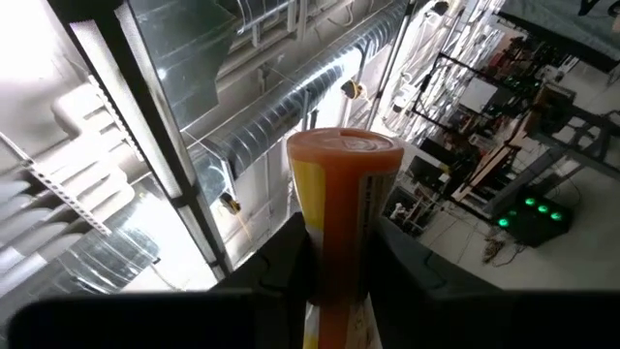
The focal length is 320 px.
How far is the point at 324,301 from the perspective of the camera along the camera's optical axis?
0.293ft

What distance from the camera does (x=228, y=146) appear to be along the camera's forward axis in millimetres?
2694

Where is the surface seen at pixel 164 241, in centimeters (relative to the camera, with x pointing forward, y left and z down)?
(262.0, 120.5, 58.2)

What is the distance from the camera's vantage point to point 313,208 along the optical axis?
81 millimetres

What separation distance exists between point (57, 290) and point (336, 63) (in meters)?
3.03

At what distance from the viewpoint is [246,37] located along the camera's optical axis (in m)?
2.53

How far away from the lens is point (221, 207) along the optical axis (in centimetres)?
368.9

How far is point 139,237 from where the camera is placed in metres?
2.38

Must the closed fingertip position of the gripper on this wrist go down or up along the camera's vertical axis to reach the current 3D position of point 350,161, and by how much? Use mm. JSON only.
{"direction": "up", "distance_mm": 21}

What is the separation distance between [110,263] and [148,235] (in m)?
0.31

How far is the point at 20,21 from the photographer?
4.931ft

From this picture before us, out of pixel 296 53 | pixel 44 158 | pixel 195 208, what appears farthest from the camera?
pixel 296 53

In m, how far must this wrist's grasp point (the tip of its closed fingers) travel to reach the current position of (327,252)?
0.03

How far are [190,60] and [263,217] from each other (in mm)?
3564

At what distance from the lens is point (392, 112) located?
17.424 ft

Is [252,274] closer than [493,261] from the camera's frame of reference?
Yes

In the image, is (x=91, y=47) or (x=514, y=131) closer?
(x=91, y=47)

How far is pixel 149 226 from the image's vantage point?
2.41 m

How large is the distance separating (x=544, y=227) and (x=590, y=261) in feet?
2.18

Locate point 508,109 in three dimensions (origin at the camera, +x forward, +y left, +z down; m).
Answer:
(3.031, -1.936, -0.611)

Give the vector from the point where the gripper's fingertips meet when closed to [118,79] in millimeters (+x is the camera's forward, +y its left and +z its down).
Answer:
(1086, 736, -370)

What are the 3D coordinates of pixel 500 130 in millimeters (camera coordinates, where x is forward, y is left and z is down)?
(3032, -1860, -405)

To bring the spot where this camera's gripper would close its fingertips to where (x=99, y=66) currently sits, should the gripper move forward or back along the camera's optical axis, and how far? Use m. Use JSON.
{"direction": "forward", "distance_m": 1.016}

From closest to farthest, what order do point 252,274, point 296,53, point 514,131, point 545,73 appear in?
1. point 252,274
2. point 514,131
3. point 296,53
4. point 545,73

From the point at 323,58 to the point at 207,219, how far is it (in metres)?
2.06

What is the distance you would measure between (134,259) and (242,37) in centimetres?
193.5

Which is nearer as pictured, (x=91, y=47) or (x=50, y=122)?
(x=91, y=47)
